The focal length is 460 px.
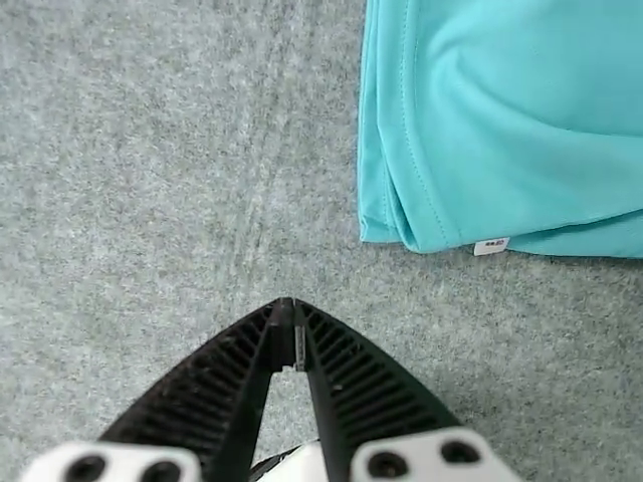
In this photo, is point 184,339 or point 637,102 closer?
point 637,102

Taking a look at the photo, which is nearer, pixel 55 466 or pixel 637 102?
pixel 55 466

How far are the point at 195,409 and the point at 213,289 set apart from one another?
0.481ft

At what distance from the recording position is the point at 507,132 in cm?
20.4

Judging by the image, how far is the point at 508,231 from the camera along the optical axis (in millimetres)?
209

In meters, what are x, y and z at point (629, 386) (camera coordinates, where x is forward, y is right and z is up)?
(0.226, 0.158, -0.074)

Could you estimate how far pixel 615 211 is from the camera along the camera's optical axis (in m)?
0.202

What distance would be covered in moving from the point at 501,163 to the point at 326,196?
81 millimetres

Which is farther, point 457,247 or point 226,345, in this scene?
point 457,247

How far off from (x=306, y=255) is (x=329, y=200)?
0.097ft

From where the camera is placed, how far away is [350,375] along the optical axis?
3.84 inches

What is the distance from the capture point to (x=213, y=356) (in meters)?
0.105

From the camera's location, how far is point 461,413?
0.770 feet

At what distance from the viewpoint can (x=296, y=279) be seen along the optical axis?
22.8 cm

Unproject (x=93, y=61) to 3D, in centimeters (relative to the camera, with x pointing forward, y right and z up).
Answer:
(21.7, -10.3, 8.3)

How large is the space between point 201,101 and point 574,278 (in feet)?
0.641

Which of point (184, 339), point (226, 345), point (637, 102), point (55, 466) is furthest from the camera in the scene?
point (184, 339)

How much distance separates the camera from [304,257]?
0.741ft

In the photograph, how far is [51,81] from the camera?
220 millimetres

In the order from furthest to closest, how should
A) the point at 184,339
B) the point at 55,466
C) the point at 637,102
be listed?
1. the point at 184,339
2. the point at 637,102
3. the point at 55,466

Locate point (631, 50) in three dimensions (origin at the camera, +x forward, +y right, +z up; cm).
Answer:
(19.5, 13.8, 8.1)

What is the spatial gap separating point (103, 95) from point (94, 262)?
83mm

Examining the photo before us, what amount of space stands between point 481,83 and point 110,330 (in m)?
0.219
